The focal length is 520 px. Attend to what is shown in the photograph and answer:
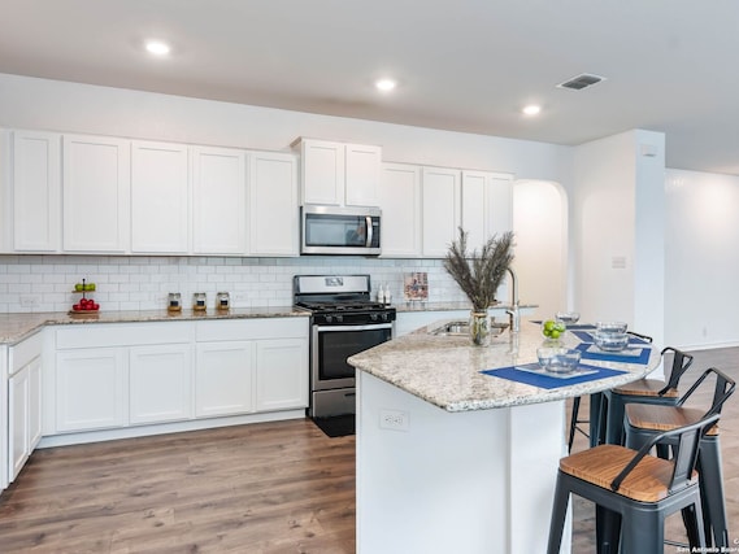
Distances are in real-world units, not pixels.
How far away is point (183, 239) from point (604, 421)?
326 cm

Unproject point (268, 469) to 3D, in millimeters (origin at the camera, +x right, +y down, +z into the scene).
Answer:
(-638, 1212, 3280)

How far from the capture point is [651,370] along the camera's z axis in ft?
6.72

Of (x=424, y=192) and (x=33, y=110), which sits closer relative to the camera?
(x=33, y=110)

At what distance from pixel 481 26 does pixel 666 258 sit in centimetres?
594

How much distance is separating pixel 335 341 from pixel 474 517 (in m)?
2.44

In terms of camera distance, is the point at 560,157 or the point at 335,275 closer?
the point at 335,275

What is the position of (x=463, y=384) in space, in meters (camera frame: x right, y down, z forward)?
(0.31, 0.36, 1.72)

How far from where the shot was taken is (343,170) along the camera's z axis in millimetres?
4584

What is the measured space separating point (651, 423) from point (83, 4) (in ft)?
11.6

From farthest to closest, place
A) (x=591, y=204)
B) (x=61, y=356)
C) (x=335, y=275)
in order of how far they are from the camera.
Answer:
1. (x=591, y=204)
2. (x=335, y=275)
3. (x=61, y=356)

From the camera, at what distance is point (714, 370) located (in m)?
2.21

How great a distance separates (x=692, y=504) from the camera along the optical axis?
1.64 meters

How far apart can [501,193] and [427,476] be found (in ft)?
13.0

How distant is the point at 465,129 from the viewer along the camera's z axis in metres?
5.47

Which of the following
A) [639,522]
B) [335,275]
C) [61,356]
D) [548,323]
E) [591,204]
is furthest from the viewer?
[591,204]

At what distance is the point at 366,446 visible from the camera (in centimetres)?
211

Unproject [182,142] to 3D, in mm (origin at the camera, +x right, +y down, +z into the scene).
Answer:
(-1594, -1152, 4440)

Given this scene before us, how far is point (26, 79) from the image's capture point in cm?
404

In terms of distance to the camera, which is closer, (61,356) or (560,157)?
(61,356)

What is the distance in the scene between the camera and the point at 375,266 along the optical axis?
5226 millimetres

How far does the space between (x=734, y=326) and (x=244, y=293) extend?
7808 millimetres

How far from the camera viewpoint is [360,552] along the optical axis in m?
2.12
